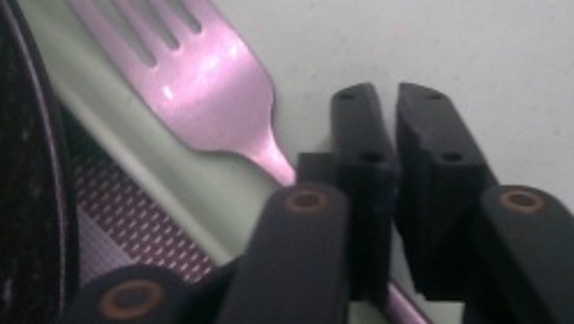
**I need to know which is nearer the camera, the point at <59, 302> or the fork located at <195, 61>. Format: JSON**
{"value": "point at <59, 302>"}

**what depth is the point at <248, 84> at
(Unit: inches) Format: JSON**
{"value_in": 4}

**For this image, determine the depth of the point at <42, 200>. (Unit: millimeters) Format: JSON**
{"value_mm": 88}

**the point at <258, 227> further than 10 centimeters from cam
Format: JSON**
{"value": false}

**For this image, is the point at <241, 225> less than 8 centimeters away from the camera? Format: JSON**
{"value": false}

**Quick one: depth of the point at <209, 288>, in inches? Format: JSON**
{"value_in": 3}

